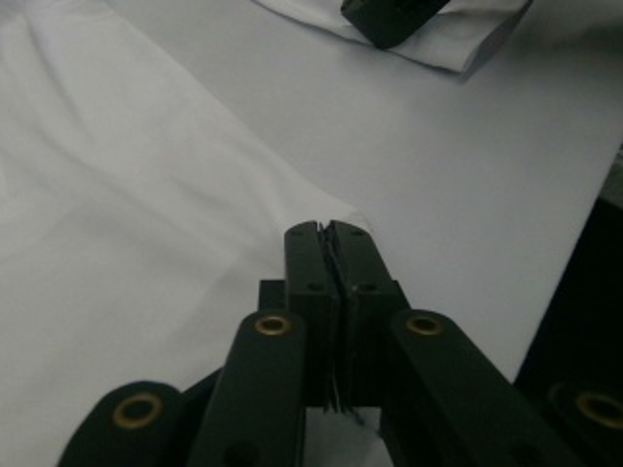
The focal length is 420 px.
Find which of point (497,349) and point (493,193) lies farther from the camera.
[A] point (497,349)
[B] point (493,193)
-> [B] point (493,193)
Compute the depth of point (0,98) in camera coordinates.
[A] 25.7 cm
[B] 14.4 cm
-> [B] 14.4 cm
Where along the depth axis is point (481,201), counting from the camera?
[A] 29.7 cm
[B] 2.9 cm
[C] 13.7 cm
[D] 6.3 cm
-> [C] 13.7 cm
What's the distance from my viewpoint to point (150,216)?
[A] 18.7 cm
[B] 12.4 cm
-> [B] 12.4 cm
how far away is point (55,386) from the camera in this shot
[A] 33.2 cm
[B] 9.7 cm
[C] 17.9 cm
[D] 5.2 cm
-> [B] 9.7 cm
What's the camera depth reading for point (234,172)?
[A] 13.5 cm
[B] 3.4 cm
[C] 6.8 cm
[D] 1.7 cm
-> [A] 13.5 cm
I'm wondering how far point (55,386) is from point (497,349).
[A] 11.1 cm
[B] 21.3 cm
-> [A] 11.1 cm
